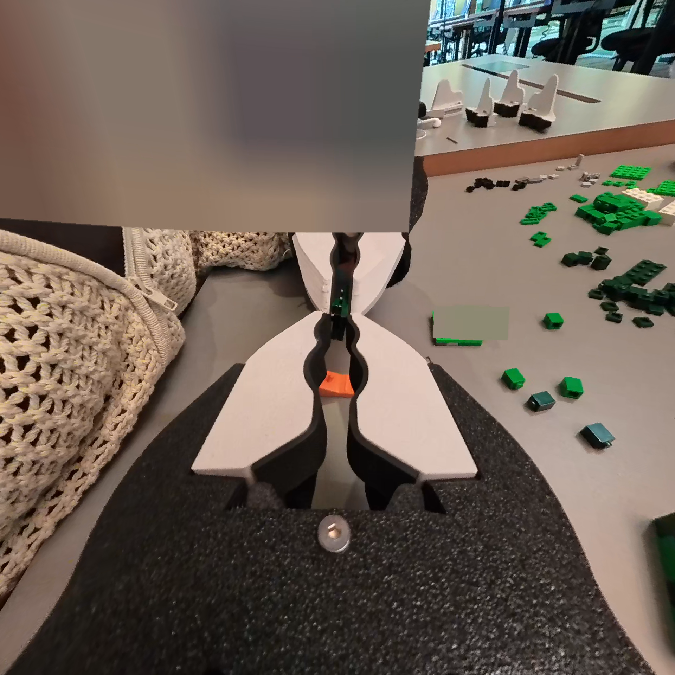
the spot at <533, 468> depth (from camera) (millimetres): 64
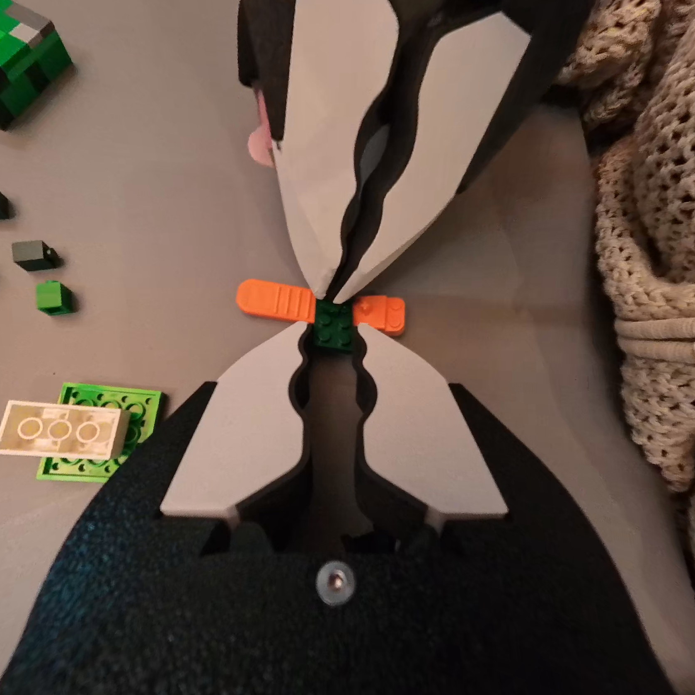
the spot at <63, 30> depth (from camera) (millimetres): 154
